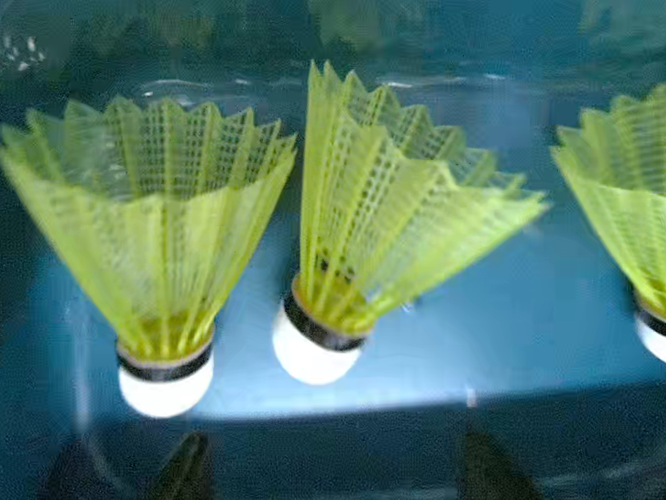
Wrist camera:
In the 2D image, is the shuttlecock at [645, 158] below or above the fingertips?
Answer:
above
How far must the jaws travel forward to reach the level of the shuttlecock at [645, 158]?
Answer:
2.7 inches
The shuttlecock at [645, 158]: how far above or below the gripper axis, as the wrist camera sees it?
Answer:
up 1.3 inches
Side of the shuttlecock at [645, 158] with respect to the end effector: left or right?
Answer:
right
